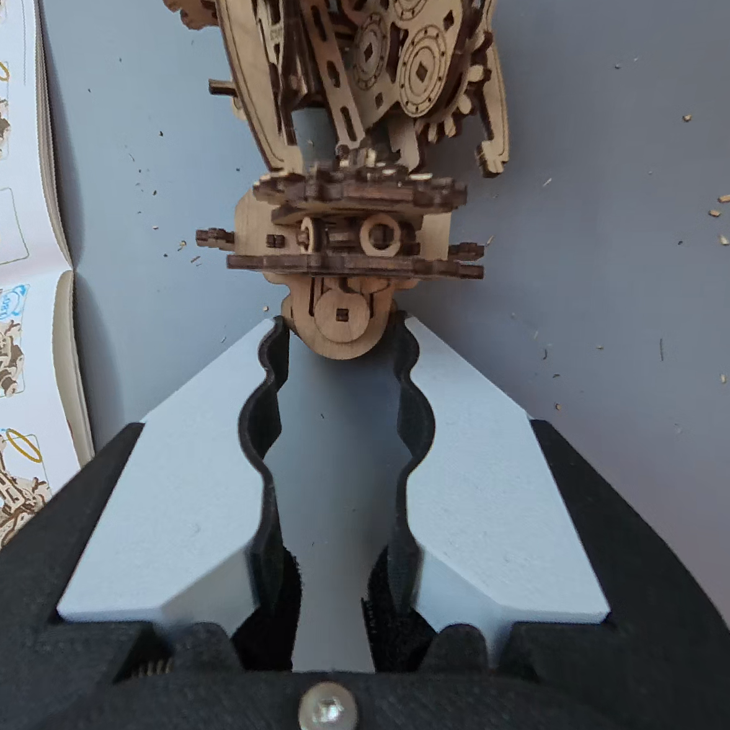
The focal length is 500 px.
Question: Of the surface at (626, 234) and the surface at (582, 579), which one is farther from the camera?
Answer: the surface at (626, 234)

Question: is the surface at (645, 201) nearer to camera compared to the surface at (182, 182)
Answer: yes

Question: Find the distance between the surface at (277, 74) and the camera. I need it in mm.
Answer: 118 mm

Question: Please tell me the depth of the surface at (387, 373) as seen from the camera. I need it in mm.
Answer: 161 mm

